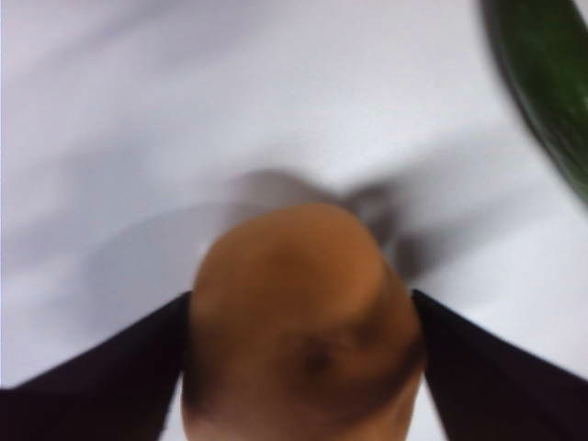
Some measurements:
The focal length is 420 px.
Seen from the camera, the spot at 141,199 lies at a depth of 144mm.
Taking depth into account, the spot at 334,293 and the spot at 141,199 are 83mm apart.
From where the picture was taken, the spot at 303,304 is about 94mm away.
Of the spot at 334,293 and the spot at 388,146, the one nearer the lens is the spot at 334,293.
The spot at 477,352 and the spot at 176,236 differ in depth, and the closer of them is the spot at 477,352.
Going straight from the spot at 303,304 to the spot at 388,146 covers 74mm.
